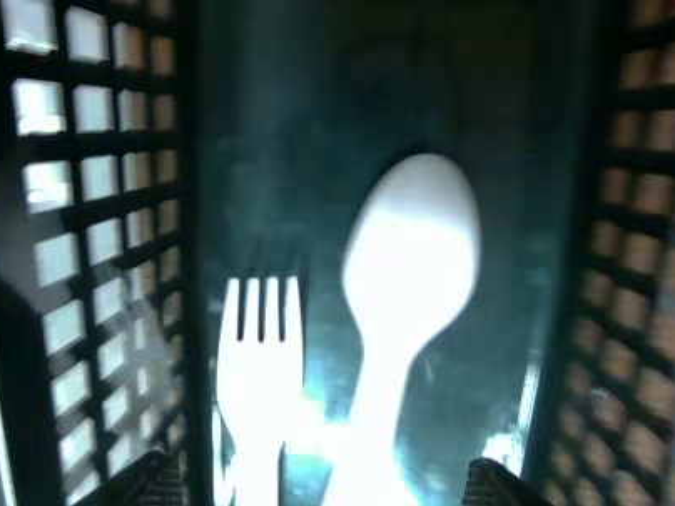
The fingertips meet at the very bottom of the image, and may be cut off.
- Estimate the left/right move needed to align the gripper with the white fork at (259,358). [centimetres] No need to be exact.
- left 2 cm
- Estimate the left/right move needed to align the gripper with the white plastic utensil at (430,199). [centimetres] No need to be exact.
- right 3 cm
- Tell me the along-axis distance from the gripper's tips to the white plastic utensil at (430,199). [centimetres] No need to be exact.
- 7 cm
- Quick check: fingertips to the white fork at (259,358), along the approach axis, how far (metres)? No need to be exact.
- 0.07 m
